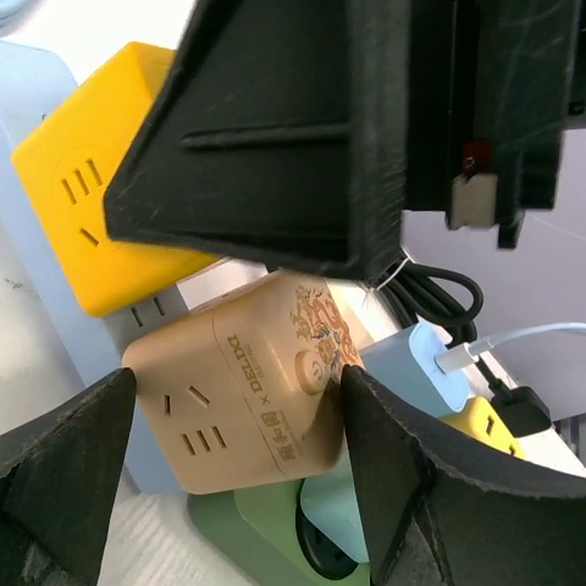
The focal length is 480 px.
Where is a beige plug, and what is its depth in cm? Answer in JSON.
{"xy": [238, 391], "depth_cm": 13.1}
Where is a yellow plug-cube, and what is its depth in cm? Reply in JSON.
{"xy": [67, 161], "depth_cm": 13.1}
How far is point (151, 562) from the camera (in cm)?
17.8
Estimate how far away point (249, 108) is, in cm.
9.4
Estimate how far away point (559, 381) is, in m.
0.474
